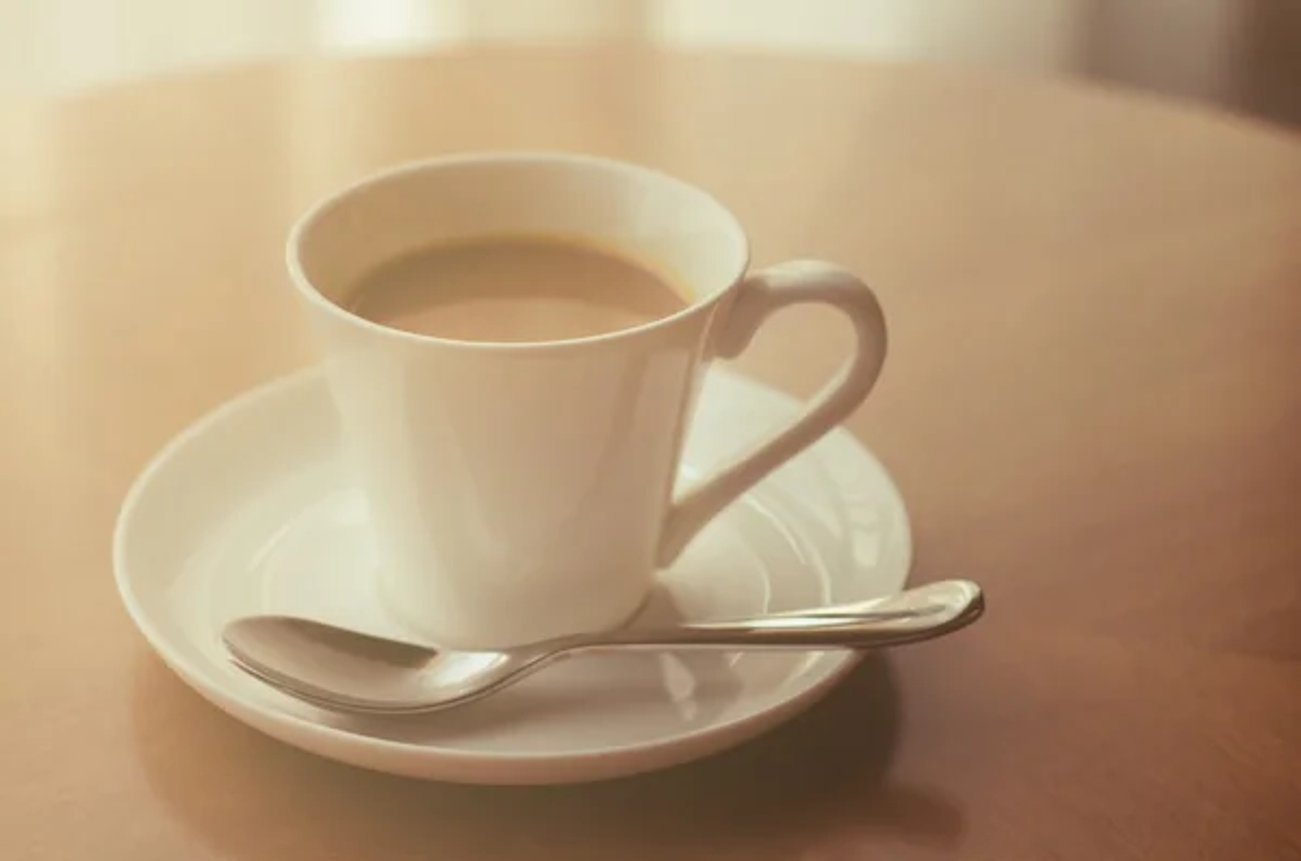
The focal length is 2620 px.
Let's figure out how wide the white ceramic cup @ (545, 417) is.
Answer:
About 3.4 in.
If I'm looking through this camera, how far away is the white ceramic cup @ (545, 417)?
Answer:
About 17.5 in.
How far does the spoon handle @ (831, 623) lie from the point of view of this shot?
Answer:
About 17.8 in.
